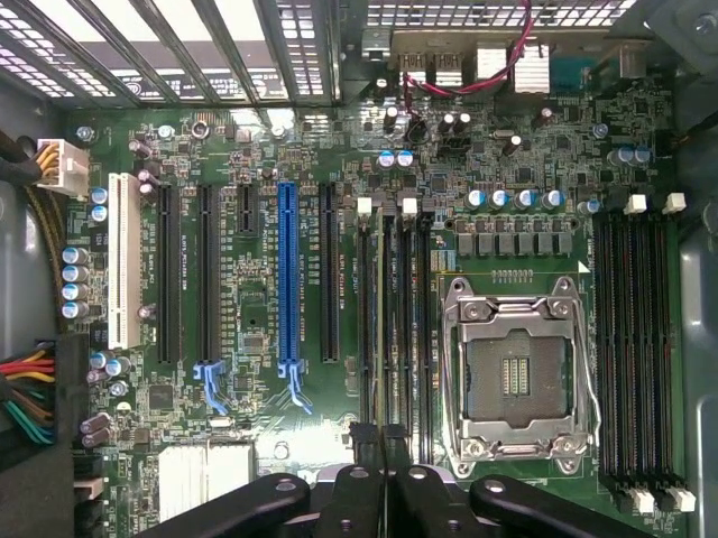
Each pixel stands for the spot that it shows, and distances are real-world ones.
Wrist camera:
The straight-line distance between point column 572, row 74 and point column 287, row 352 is 21 centimetres.
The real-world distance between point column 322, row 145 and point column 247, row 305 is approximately 9 centimetres.
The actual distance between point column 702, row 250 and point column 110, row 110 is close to 32 centimetres.
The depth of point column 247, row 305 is 23 centimetres.
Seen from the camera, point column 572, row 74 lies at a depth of 23 centimetres.
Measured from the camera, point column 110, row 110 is 23 centimetres away.
